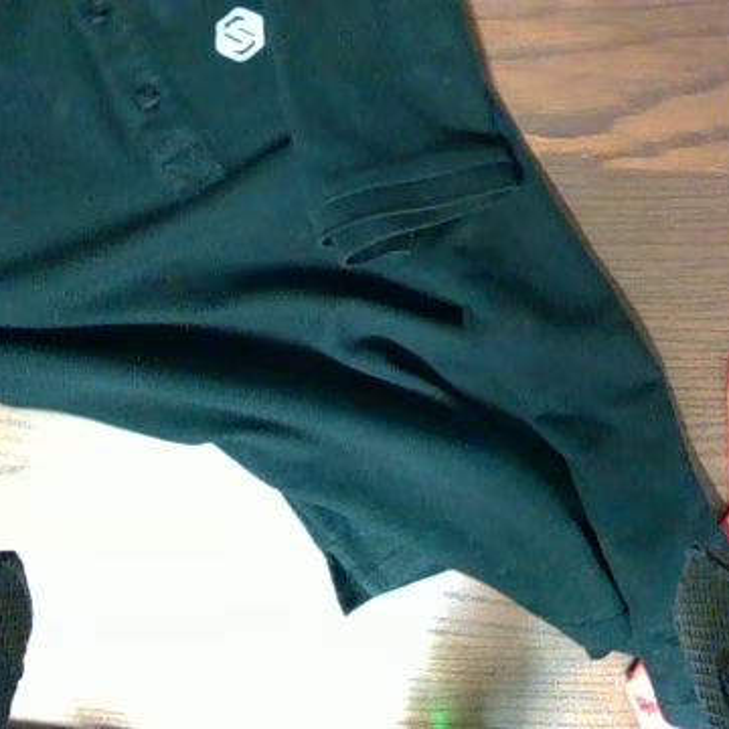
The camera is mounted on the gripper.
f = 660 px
Query: Where's the black fabric at (199,246) relative to the claw, left or right? Reply in plain English.
Result: left
Query: So how far away from us is the black fabric at (199,246) in this picture (centimeters)? Reply in plain English.
Result: Maybe 35.0 centimeters.
